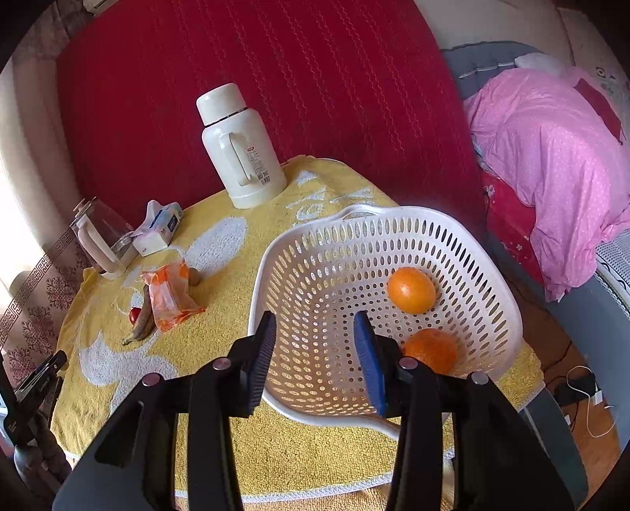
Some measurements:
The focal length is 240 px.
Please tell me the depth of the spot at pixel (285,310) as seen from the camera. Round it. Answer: 19 cm
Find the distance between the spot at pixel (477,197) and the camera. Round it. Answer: 92 cm
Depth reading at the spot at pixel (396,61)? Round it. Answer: 69 cm
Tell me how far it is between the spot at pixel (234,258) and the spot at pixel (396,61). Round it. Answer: 95 cm
